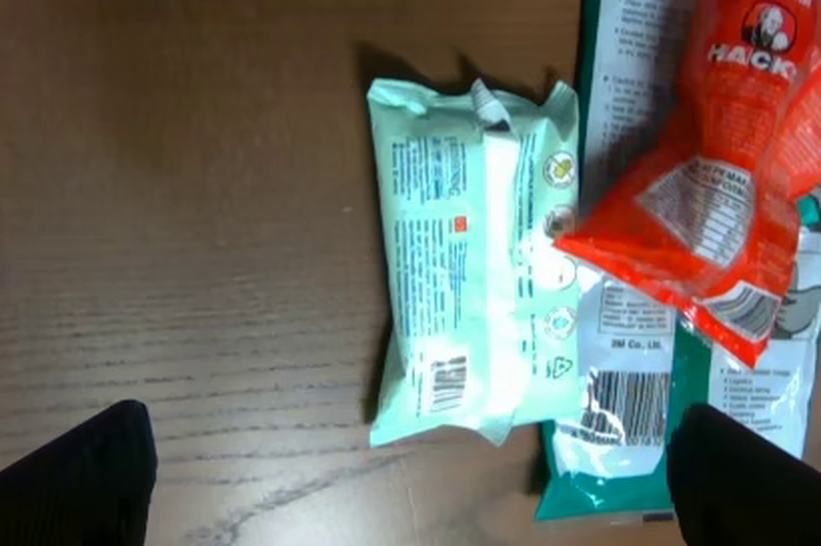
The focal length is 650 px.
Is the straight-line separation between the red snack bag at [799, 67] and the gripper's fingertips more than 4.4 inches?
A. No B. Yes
B
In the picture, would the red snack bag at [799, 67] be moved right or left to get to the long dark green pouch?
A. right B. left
B
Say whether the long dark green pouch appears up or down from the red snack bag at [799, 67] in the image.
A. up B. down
B
